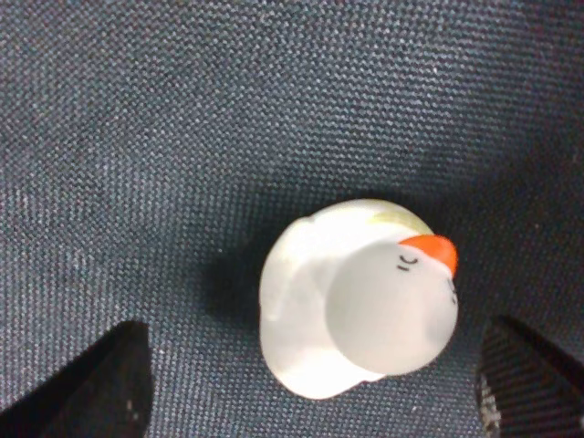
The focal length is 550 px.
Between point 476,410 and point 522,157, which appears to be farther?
point 522,157

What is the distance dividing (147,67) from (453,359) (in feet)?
0.371

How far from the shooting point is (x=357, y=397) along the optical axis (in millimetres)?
163

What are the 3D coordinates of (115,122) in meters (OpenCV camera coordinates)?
(-0.044, -0.024, 0.134)

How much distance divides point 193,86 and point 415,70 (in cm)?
5.2

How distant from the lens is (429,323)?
0.359 feet

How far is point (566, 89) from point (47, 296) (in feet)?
0.466

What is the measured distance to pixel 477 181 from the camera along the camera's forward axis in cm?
14.1

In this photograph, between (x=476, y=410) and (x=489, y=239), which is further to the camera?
(x=489, y=239)

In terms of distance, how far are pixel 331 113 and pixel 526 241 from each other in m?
0.062

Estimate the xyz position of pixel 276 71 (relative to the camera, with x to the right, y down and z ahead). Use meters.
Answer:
(-0.005, -0.036, 0.131)

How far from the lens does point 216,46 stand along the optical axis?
12.9cm

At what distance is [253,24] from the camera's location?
127mm

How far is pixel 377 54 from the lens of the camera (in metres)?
0.130

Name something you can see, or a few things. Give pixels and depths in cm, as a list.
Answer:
- small white duck toy (356,306): 11.2 cm

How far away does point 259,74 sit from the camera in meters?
0.131

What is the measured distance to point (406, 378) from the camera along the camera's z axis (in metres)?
0.161
